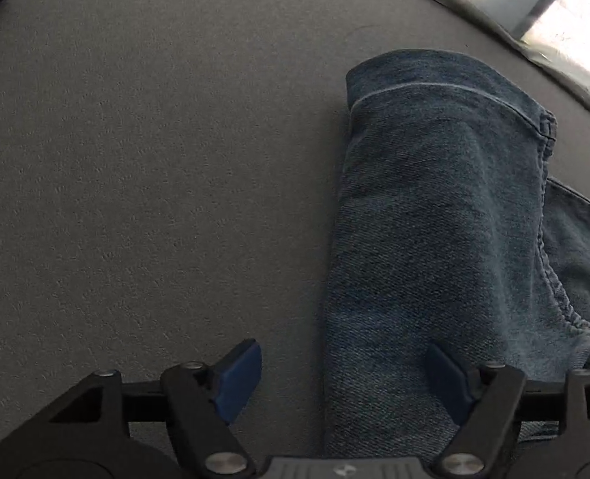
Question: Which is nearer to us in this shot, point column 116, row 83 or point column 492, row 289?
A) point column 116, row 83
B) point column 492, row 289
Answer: B

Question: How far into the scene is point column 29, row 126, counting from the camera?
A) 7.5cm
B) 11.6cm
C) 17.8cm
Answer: C

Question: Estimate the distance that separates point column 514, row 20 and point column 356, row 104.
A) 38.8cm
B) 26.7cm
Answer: A

